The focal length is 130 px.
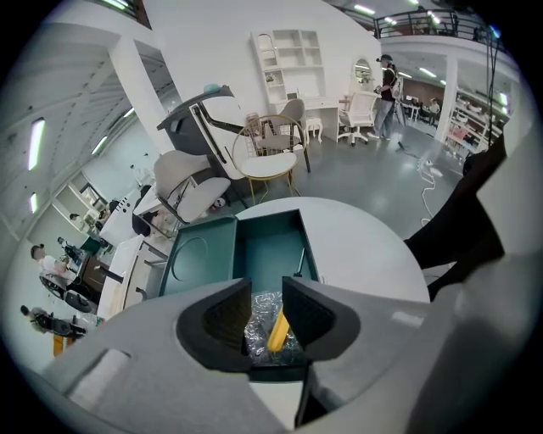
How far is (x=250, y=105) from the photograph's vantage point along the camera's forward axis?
5.878ft

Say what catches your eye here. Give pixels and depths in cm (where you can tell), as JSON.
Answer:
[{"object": "drawer", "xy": [267, 254], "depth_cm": 24.1}, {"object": "person", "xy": [389, 80]}, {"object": "tall white bookcase", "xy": [288, 63]}]

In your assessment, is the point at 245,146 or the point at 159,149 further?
the point at 159,149

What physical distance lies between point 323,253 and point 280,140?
134.2 cm

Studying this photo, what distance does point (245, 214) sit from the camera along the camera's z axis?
336 mm

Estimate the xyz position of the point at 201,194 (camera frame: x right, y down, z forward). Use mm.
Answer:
(-517, -153, 910)

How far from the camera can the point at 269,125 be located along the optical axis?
4.325 ft

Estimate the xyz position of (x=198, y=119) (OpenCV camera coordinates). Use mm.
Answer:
(-571, -765, 815)

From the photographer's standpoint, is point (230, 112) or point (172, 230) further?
point (172, 230)

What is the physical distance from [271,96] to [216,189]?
1961mm

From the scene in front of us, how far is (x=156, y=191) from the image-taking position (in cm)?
70.2

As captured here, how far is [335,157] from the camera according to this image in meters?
1.580

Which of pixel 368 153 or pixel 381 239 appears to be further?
pixel 368 153

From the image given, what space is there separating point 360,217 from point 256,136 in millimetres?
1819

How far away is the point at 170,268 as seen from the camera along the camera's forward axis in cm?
19.5

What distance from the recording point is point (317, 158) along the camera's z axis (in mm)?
1638

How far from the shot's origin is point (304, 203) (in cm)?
30.7

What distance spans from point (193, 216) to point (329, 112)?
2.433 m
